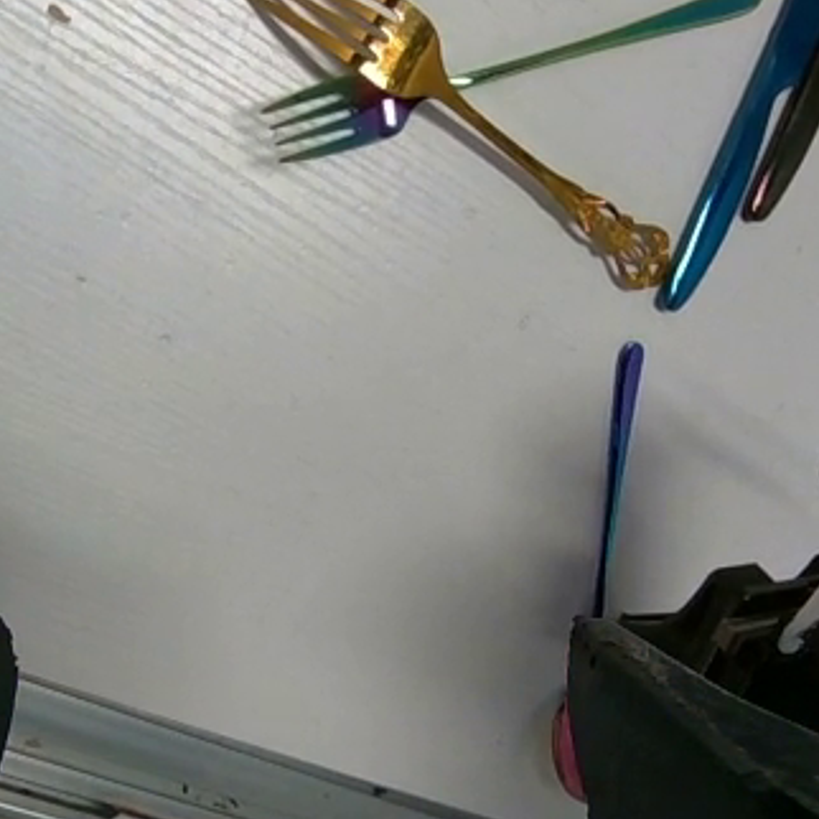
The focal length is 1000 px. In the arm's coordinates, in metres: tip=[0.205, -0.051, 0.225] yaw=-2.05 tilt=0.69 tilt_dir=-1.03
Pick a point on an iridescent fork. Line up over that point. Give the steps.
Iridescent fork: pixel (344, 115)
Going straight down, the gripper lands at: (62, 395)
Gap right in the picture: about 0.100 m
Gap up in the picture: about 0.091 m
Picture right, in the arm's axes = (cos(yaw), sin(yaw)) = (cos(-2.05), sin(-2.05)) = (-0.461, -0.887)
Picture up, in the arm's axes = (-sin(yaw), cos(yaw)) = (0.887, -0.461)
Move = gap right * picture right + gap up * picture up = 0.100 * (-0.461, -0.887) + 0.091 * (0.887, -0.461) = (0.035, -0.131) m
Goal = tip + move = (0.205, -0.051) + (0.035, -0.131) = (0.240, -0.182) m
Distance to move = sqrt(0.035^2 + (-0.131)^2) = 0.136 m
Lined up to begin with (within 0.02 m)? 0.136 >= 0.02, so no
